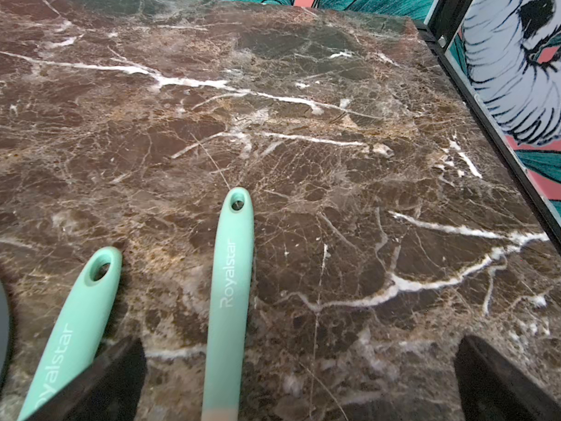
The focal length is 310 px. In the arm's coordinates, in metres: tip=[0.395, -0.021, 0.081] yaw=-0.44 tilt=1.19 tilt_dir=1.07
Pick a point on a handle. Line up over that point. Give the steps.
Handle: at (76, 336)
Where the gripper would land: (278, 390)
Offset right in the image ≈ -0.092 m
Offset up in the image ≈ 0.014 m
Image right, in the arm's axes = (cos(yaw), sin(yaw)) = (cos(-0.44), sin(-0.44)) = (0.905, -0.426)
Image up, in the arm's axes = (-sin(yaw), cos(yaw)) = (0.426, 0.905)
Move = offset right × image right + offset up × image up = -0.092 × (0.905, -0.426) + 0.014 × (0.426, 0.905) = (-0.077, 0.052) m
Target = tip + move = (0.395, -0.021) + (-0.077, 0.052) = (0.318, 0.031) m
Distance to move = √((-0.077)² + 0.052²) = 0.093 m
Lined up before moving (within 0.02 m)? 0.093 ≥ 0.02, so no
